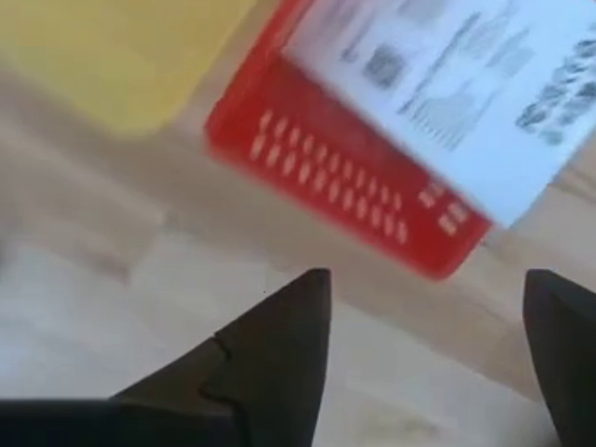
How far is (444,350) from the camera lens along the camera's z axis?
312mm

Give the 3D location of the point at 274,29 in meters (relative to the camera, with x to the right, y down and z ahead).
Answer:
(-0.007, -0.063, 0.181)

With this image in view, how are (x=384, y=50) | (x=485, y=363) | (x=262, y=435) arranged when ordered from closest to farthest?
(x=262, y=435) → (x=384, y=50) → (x=485, y=363)

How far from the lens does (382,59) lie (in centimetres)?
21.4

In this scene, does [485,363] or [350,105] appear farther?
[485,363]

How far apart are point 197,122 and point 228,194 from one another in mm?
37

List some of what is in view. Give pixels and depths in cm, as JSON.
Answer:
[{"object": "red bin", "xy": [339, 163], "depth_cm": 22.4}]

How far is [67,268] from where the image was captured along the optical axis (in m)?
0.282

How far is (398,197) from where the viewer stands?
0.752 feet

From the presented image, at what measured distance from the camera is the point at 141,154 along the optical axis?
0.260 meters

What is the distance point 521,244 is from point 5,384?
275 mm

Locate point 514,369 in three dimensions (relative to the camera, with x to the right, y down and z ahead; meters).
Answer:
(0.128, 0.087, 0.320)

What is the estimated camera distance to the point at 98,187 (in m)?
0.266

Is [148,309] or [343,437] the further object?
[343,437]

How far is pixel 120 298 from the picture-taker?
290 mm

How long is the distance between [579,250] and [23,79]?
11.07 inches

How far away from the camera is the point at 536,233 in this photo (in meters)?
0.283

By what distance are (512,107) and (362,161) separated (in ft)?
0.215
